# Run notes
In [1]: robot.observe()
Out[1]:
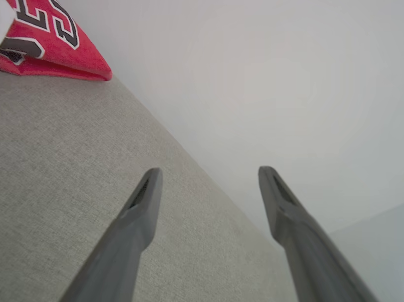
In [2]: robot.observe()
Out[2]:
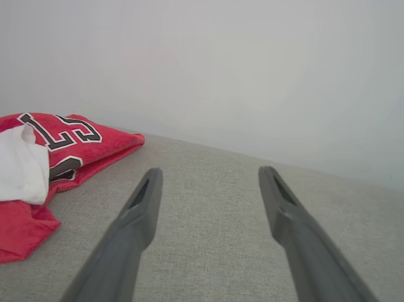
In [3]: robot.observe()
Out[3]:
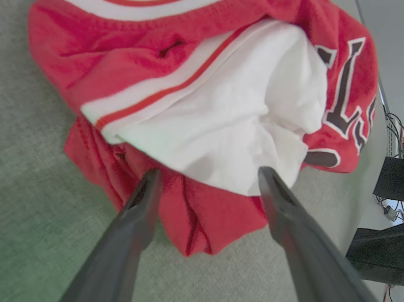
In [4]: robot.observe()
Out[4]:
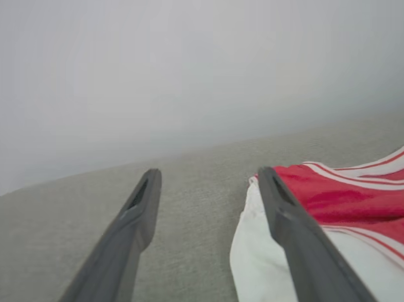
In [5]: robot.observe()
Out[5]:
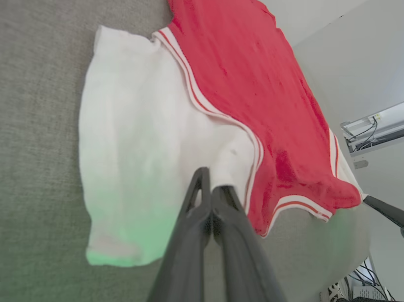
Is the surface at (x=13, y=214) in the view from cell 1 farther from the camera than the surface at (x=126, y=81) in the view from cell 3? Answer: yes
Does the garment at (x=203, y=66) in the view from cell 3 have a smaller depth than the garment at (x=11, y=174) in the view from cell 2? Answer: yes
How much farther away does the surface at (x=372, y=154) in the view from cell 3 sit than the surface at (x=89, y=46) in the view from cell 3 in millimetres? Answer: approximately 269 mm
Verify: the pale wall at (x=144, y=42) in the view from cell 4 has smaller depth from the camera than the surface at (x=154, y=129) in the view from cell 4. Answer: yes
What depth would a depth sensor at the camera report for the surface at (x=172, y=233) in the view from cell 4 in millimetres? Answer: approximately 238 mm
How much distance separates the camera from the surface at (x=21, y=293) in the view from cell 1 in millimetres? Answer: approximately 162 mm
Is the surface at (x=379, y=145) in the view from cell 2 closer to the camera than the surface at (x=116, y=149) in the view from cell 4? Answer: no
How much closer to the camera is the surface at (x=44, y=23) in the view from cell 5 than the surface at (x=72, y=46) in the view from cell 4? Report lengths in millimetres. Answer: 182 mm
